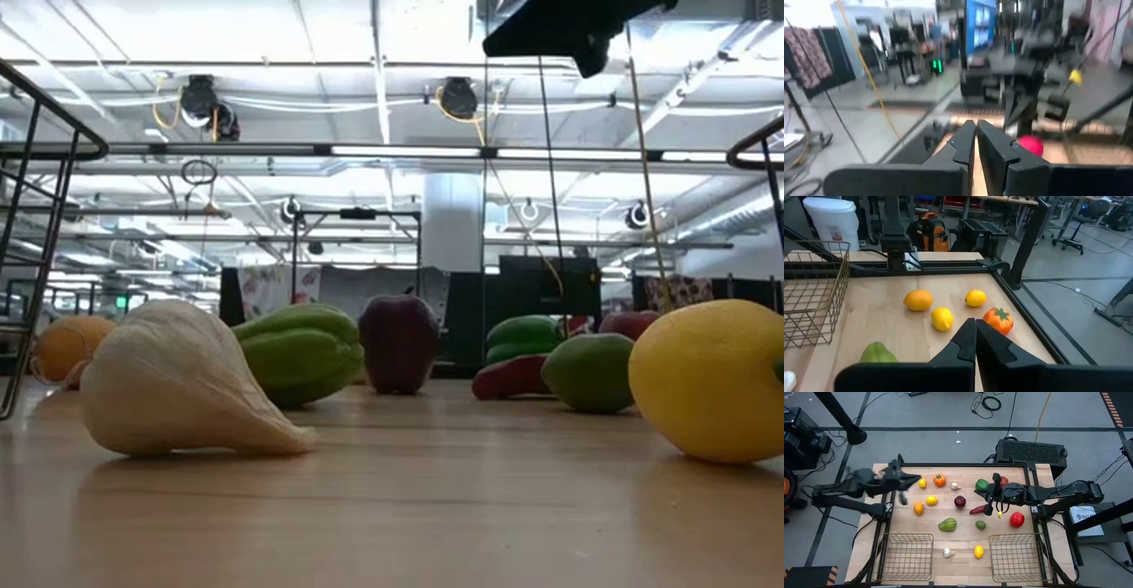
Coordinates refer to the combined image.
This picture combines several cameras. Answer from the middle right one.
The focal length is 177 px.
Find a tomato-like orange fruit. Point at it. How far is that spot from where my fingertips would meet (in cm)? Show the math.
Where the fingertips would meet: at (977, 324), depth ≈ 10.9 cm
Tomato-like orange fruit: at (998, 320), depth ≈ 43.9 cm
Ahead = object depth - fingertip depth = 43.9 - 10.9 = 33.0 cm
Right of the fingertips ≈ 8.5 cm
Down from the fingertips ≈ 4.7 cm
Distance = sqrt(ahead^2 + right^2 + down^2) = sqrt(33.0^2 + 8.5^2 + 4.7^2) = 34.4 cm
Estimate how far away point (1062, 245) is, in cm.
392.5
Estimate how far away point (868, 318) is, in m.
0.457
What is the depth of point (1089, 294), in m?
2.425
